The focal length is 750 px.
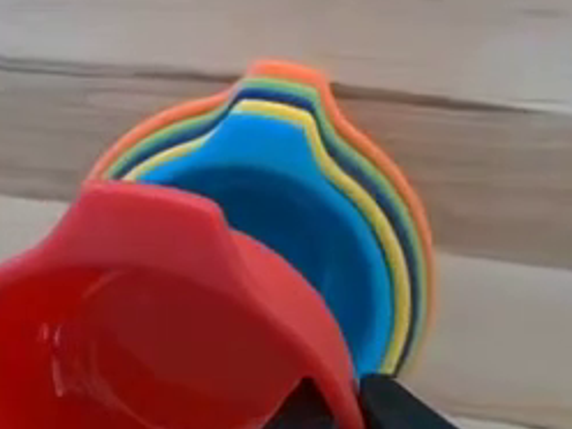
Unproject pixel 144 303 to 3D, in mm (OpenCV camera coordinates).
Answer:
(-23, 15, 121)

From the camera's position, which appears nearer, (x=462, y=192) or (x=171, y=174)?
(x=171, y=174)

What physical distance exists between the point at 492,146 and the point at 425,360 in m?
0.068

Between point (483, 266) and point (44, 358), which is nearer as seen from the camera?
point (44, 358)

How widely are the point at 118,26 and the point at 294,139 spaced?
0.088 m

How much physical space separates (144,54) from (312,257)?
93 millimetres

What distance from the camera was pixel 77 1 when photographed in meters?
0.210

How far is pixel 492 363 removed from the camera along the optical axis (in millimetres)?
230

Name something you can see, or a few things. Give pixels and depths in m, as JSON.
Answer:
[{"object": "red cup", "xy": [109, 411], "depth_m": 0.124}]

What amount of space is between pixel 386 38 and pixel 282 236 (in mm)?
83

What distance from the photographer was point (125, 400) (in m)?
0.125

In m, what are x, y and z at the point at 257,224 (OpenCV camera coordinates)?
(-0.006, 0.002, 0.152)

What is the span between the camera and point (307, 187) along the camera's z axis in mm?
148

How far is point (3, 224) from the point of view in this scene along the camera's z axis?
0.225m

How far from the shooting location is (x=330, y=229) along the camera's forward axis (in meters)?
0.150

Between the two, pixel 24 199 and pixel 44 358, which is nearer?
pixel 44 358

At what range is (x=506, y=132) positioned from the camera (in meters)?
0.214

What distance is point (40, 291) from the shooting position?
0.111 meters
